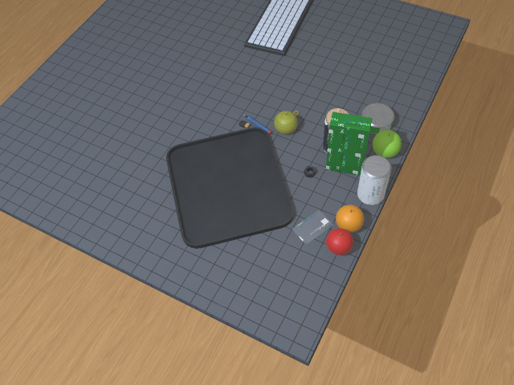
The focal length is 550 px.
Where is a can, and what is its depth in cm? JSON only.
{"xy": [379, 117], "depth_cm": 143.6}
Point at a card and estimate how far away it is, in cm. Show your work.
Position in the image: (312, 227)
Opposite edges: (306, 219), (318, 235)
Span in pixels = √((318 − 306)² + (235 − 219)²) = 20 px
True span ≈ 4.9 cm
Depth = focal length × true span / span in pixels = 550 × 4.9 / 20 = 134.8 cm
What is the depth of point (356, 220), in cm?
125.0
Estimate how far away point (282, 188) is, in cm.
136.9
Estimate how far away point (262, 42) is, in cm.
164.3
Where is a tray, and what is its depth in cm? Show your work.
Position in the image: (227, 188)
Opposite edges: (174, 199), (281, 174)
Span in pixels = √((281 − 174)² + (199 − 174)²) = 110 px
True span ≈ 27.8 cm
Depth = focal length × true span / span in pixels = 550 × 27.8 / 110 = 139.0 cm
